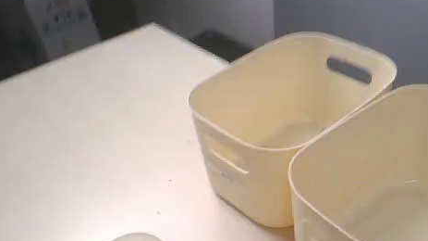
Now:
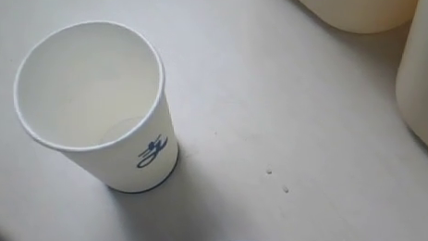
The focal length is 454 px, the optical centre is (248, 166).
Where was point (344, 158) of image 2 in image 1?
out of view
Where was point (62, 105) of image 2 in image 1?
out of view
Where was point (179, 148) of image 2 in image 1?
out of view
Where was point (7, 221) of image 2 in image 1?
out of view
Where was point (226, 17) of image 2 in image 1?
[201, 221]
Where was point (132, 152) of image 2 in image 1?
out of view
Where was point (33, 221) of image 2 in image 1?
out of view
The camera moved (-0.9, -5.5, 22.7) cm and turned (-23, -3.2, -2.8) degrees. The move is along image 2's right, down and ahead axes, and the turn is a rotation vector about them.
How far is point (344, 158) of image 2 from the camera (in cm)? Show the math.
Match in image 1: out of view, so can't triangulate
Depth ≈ 29.1 cm
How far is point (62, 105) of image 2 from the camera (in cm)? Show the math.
Match in image 1: out of view, so can't triangulate
Depth ≈ 26.0 cm
